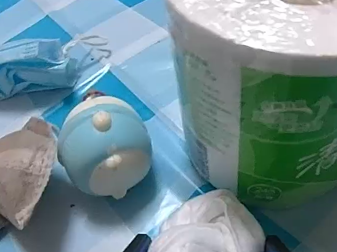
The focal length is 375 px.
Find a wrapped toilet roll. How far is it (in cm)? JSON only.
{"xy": [288, 69], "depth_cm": 10.4}
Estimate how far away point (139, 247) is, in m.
0.127
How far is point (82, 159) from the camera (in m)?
0.157
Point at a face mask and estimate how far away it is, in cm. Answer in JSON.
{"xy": [23, 69], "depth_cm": 21.2}
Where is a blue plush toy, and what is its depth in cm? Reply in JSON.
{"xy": [105, 152], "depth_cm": 15.6}
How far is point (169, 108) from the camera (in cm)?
21.9
